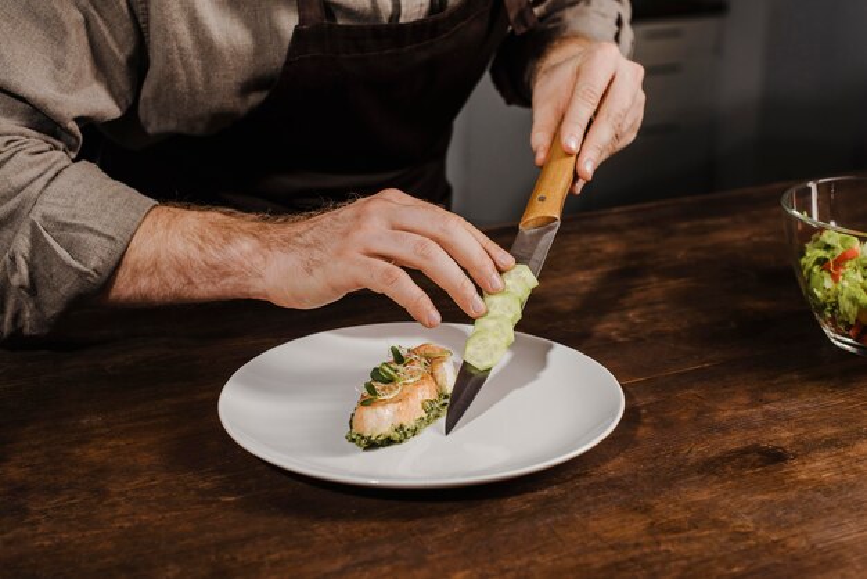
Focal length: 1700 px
| the white ceramic plate at (474, 453) span | 26.1 centimeters |
| width of the food on plate at (402, 396) in scene | 5.1 centimeters |
| the food on plate at (402, 396) depth value | 108.0 centimeters |
